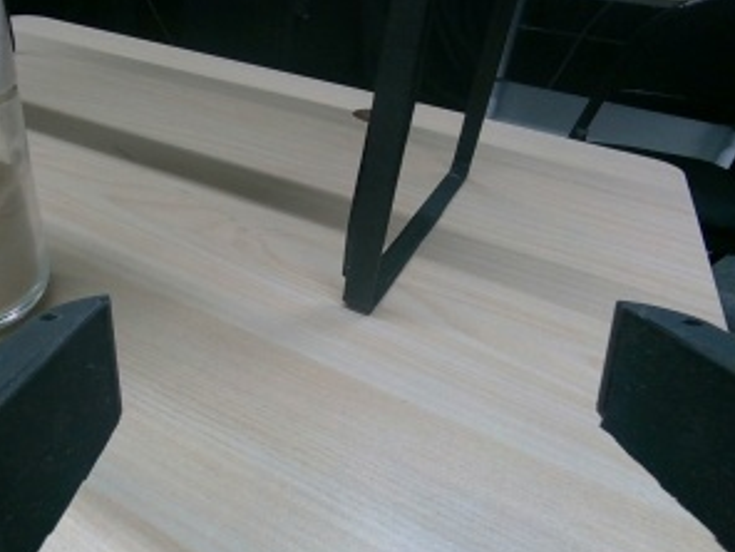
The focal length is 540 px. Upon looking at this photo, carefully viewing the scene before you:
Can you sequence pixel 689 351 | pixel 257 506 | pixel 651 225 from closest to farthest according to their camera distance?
pixel 689 351
pixel 257 506
pixel 651 225

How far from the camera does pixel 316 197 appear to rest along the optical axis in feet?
1.40

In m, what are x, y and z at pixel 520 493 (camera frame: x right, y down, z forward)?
(0.058, 0.084, 0.215)

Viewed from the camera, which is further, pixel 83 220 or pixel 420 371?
pixel 83 220

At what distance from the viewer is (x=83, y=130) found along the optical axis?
0.47 meters

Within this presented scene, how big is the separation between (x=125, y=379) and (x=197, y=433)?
4.5cm

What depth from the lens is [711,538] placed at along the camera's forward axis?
0.699ft

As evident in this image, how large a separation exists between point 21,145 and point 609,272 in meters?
0.37

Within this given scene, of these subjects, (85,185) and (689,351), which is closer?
(689,351)

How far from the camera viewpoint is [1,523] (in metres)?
0.06

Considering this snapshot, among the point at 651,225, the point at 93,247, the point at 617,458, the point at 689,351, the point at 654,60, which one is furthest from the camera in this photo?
the point at 654,60

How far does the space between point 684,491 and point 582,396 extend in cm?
19.7

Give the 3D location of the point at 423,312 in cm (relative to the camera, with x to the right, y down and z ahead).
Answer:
(3.1, 2.1, 31.3)

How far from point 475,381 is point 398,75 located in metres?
0.15

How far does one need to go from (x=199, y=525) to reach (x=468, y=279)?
0.23 meters

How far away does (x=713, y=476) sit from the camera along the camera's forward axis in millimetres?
80

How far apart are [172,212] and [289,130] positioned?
0.23 m

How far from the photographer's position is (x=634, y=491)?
0.23 meters

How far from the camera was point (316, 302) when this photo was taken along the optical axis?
11.92 inches

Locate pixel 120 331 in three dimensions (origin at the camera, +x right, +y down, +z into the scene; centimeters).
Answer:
(-12.1, 2.7, 25.3)

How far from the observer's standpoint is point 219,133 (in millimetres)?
525

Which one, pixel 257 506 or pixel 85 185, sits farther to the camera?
pixel 85 185

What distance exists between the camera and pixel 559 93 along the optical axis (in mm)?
1896
